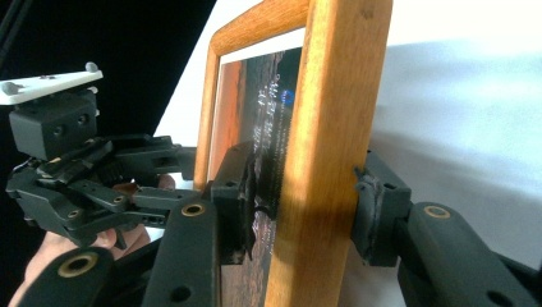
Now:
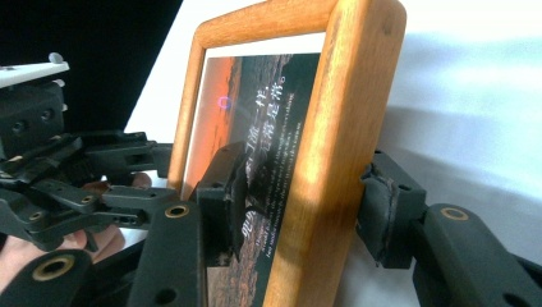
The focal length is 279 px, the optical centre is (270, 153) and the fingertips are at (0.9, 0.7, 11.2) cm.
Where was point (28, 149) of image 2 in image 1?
[66, 151]
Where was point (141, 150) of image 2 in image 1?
[166, 153]
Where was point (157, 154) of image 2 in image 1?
[182, 157]
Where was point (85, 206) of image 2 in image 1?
[116, 206]
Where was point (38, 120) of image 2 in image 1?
[75, 125]
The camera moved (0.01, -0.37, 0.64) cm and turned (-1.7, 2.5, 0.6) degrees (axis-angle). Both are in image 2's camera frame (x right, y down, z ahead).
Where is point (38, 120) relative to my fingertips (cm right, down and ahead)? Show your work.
In image 1: (75, 125)
Lens distortion: small, but there's too little parallax to triangulate reliably
Estimated depth ≈ 16.3 cm
Right of the camera = (x - centre x) × depth / focal length = (38 - 270) × 16.3 / 279 = -13.6 cm
Down from the camera = (y - centre y) × depth / focal length = (120 - 153) × 16.3 / 279 = -1.9 cm
Offset = (right, down, depth) - fingertips = (-13.6, -1.9, 16.3) - (0.9, 0.7, 11.2) = (-14.5, -2.6, 5.1) cm
Would the fingertips close on that exact spot? no
